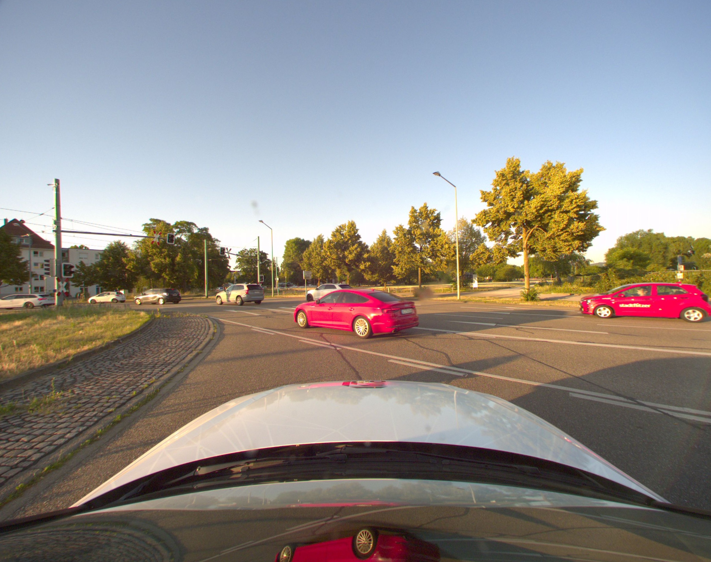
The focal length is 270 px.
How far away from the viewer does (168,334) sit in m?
7.95

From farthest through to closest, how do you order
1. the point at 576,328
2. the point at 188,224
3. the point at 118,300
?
the point at 188,224
the point at 118,300
the point at 576,328

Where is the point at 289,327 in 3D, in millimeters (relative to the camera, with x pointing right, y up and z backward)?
(-2529, -1689, -9505)

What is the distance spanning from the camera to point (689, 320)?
32.8 ft

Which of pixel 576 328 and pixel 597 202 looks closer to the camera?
pixel 576 328

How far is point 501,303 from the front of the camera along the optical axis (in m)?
18.3

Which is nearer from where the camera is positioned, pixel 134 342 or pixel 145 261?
pixel 134 342

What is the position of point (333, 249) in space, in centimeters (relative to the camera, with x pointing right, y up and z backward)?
(-332, 367, -3240)

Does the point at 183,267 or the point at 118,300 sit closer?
the point at 118,300

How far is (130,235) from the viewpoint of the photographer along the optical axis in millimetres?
21891

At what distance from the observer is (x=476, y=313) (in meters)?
13.3

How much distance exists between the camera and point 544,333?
7.81 metres

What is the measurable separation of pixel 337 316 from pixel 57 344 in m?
6.56

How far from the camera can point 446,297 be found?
2575 centimetres

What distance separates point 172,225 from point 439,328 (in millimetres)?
53873

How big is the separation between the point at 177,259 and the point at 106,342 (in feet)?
128

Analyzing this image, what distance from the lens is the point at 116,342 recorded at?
6553 millimetres

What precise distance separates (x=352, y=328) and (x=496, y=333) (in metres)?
4.25

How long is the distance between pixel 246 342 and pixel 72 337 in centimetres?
459

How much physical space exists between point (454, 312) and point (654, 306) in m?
7.35

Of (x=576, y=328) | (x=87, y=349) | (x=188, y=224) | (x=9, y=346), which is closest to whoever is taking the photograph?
(x=87, y=349)

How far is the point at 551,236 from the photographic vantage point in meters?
16.2

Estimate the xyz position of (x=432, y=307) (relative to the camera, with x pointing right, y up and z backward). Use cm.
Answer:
(444, -173, -1647)
